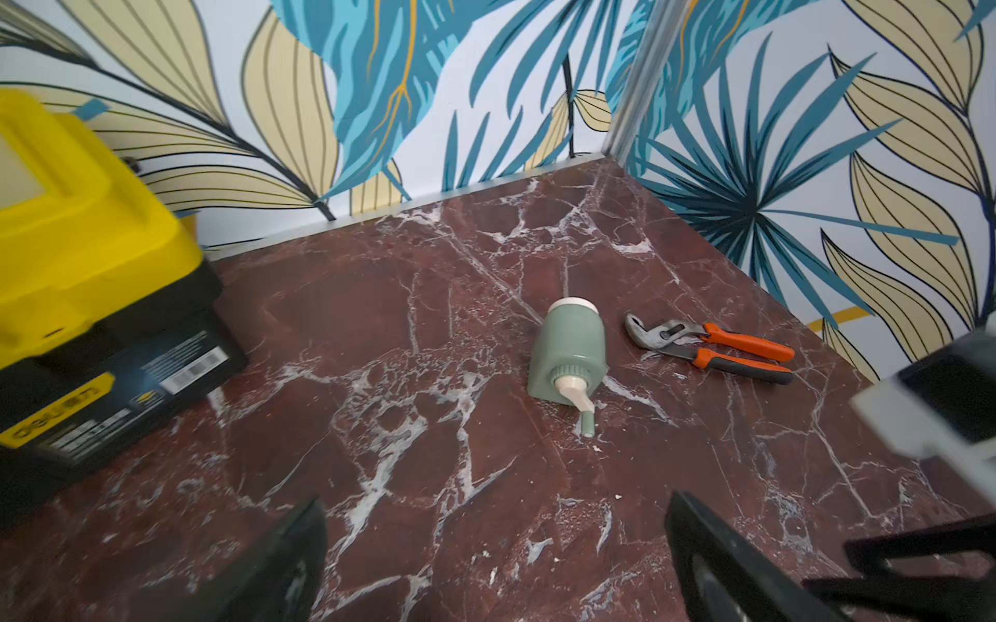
Depth to the sharpener at (568, 350), please. [inches] 11.4 in
Relative to my fingertips, how far to the side is the sharpener at (568, 350)? [inches] 2.3 in right
